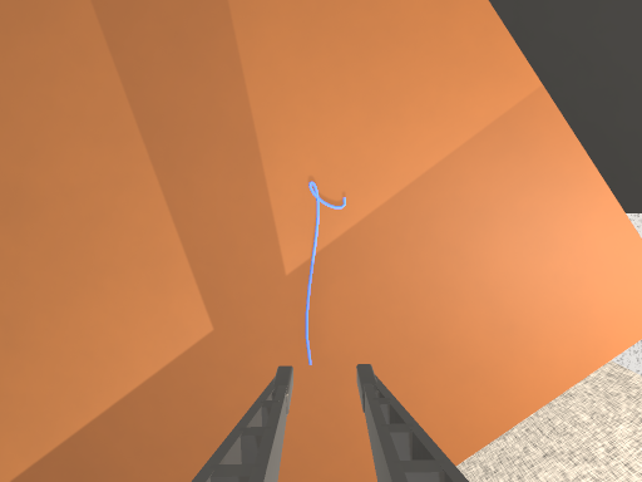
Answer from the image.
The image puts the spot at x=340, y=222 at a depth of 12.8in.
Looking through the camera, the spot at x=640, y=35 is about 15.0in away.
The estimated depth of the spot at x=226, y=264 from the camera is 12.9in.
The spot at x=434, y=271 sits 13.0in from the camera.
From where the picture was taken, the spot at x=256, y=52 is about 12.1in away.
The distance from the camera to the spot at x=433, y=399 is 13.6in.
